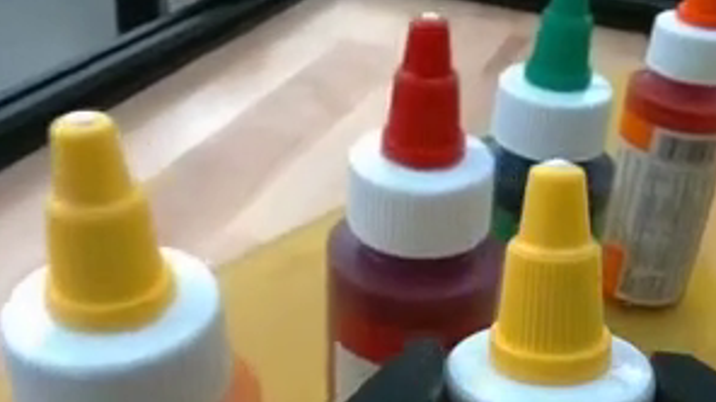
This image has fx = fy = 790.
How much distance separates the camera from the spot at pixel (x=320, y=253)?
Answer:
From the lens, the spot at pixel (x=320, y=253) is about 11.3 in away.
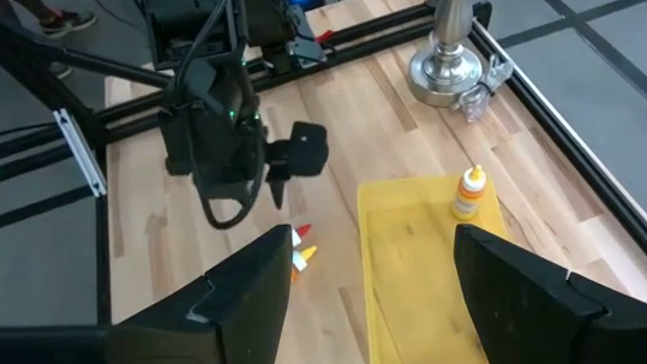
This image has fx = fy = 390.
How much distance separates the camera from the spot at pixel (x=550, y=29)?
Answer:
From the lens, the spot at pixel (x=550, y=29) is about 73.7 in away.
